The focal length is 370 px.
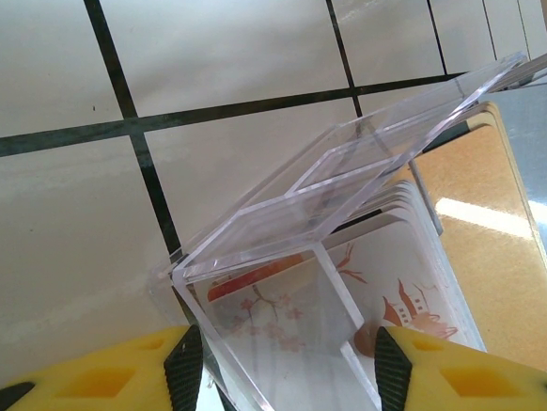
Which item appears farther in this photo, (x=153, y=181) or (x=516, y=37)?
(x=516, y=37)

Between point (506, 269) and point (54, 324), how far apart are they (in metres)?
0.117

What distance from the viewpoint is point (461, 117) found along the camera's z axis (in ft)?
0.315

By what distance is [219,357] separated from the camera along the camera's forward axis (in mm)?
100

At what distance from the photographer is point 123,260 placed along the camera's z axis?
0.301 feet

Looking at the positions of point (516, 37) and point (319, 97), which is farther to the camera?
point (516, 37)

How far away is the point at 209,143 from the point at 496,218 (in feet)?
0.275

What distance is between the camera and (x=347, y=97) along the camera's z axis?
0.157 meters

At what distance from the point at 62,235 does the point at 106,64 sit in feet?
0.144

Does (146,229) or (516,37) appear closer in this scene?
(146,229)

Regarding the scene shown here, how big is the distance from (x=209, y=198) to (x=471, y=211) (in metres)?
0.073

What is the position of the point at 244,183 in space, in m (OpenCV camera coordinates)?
(-0.009, -0.007, 0.118)

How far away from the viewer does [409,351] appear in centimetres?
7.4

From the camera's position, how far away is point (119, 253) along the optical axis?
0.299ft

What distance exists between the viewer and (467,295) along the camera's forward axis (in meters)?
0.107

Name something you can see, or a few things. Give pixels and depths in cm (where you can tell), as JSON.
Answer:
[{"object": "clear plastic case", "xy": [293, 215]}, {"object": "gold-yellow card", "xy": [491, 234], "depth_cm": 10.1}]

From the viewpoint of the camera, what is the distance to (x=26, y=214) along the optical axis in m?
0.080

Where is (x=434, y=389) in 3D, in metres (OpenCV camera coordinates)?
(0.027, 0.031, 0.060)
